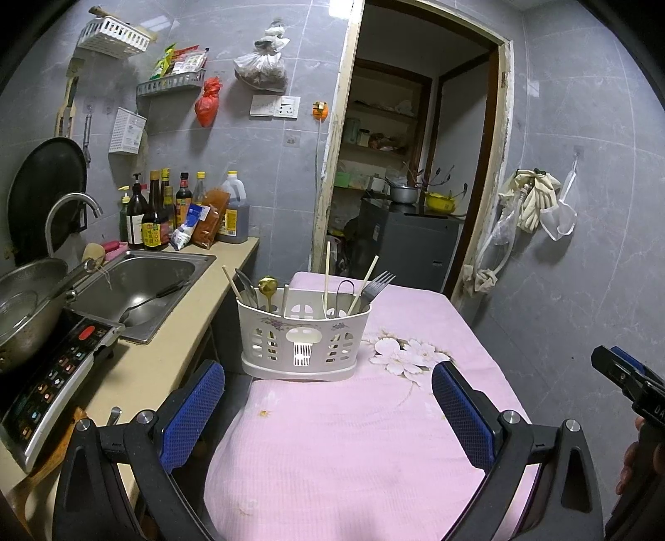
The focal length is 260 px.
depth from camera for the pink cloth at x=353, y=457 27 cm
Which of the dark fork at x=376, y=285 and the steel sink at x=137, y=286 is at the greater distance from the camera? the steel sink
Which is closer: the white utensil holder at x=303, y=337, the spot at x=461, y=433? the spot at x=461, y=433
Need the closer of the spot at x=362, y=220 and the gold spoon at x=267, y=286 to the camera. the gold spoon at x=267, y=286
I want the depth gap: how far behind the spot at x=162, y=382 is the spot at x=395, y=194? 126 cm
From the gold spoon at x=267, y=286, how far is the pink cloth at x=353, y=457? 26 cm
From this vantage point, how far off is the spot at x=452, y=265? 118 cm
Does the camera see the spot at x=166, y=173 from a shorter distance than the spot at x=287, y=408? nope
